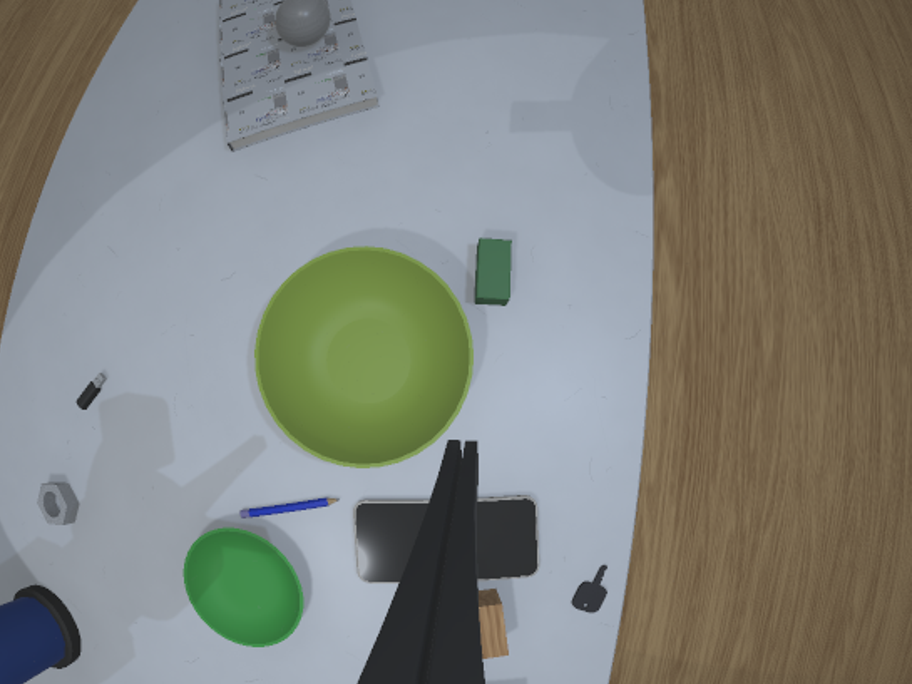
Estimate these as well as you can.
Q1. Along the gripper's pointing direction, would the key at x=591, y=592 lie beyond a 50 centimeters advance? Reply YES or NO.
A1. NO.

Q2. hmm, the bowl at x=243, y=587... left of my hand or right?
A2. Left.

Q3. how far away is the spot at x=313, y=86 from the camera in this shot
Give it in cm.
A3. Approx. 42.3 centimeters.

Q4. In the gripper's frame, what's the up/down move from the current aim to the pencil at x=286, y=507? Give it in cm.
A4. 18.8 centimeters down.

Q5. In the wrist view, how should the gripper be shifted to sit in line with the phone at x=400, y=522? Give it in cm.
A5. 7.4 centimeters to the left; 19.9 centimeters down.

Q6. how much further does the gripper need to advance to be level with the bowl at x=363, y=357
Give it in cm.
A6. Approx. 27.0 centimeters.

